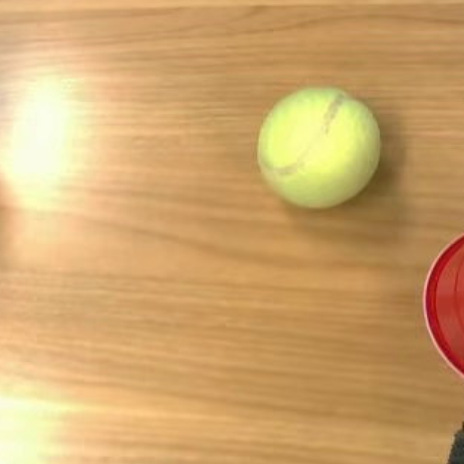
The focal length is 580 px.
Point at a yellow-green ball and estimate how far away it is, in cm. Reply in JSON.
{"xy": [318, 144], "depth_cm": 28.8}
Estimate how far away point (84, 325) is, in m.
0.344
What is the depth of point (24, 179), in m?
0.374
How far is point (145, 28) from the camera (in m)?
0.389
